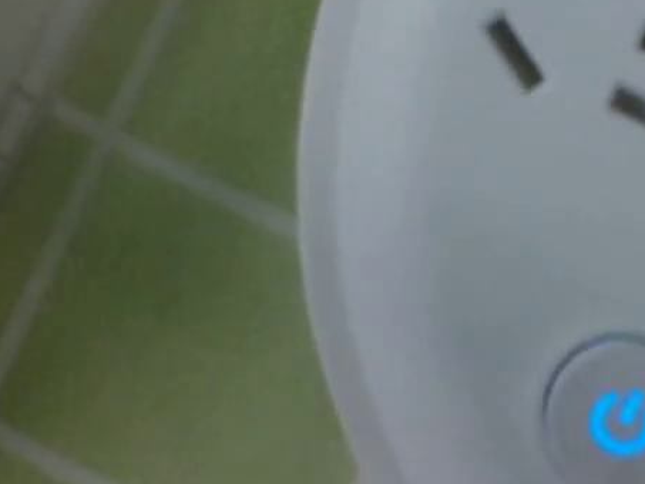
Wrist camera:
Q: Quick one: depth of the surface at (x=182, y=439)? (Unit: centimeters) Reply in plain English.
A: The distance between the lens and the surface at (x=182, y=439) is 17.0 centimeters.
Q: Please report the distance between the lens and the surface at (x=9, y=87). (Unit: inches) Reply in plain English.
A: The distance from the camera to the surface at (x=9, y=87) is 6.6 inches.
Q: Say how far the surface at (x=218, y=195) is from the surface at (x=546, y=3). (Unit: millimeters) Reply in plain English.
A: The distance separating the surface at (x=218, y=195) and the surface at (x=546, y=3) is roughly 57 millimeters.
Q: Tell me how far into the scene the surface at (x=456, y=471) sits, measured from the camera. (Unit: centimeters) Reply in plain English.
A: Relative to the camera, the surface at (x=456, y=471) sits at a depth of 13.2 centimeters.
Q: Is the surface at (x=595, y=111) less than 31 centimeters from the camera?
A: Yes
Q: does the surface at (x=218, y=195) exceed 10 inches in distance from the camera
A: No
